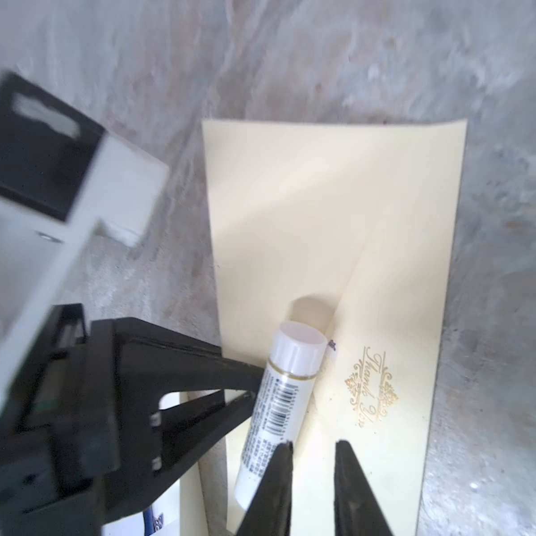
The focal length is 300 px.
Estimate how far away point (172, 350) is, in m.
0.129
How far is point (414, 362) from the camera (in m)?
0.128
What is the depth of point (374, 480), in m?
0.138
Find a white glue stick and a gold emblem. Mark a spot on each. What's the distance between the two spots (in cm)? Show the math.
White glue stick: at (293, 363), depth ≈ 13.5 cm
Gold emblem: at (368, 384), depth ≈ 13.9 cm
Gap across the image ≈ 3.6 cm
Depth gap = 13.9 - 13.5 = 0.4 cm
Distance = √(gap across the image² + depth gap²) = √(3.6² + 0.4²) = 3.6 cm
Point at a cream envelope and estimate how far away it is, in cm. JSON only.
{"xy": [332, 203], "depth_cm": 15.1}
